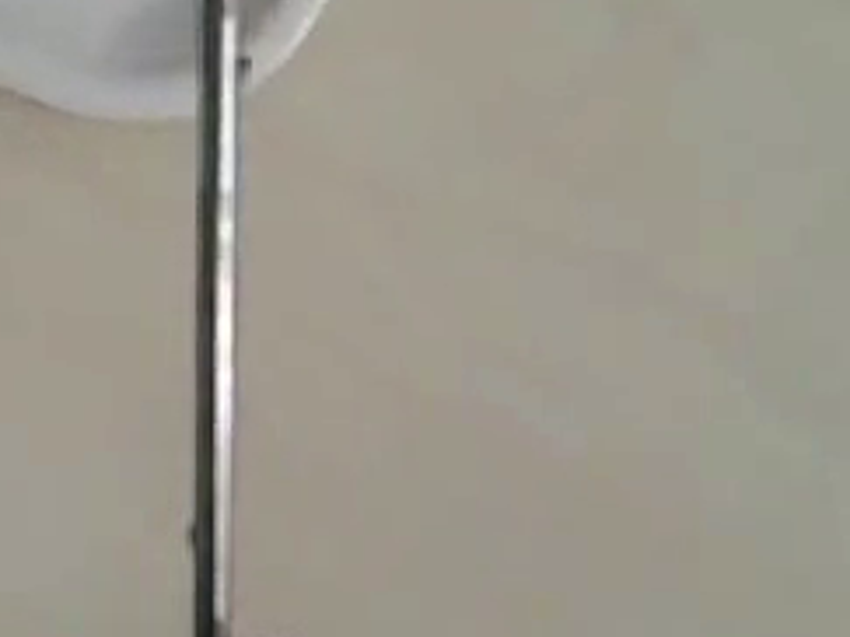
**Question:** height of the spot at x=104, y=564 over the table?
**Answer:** Approximately 0 cm

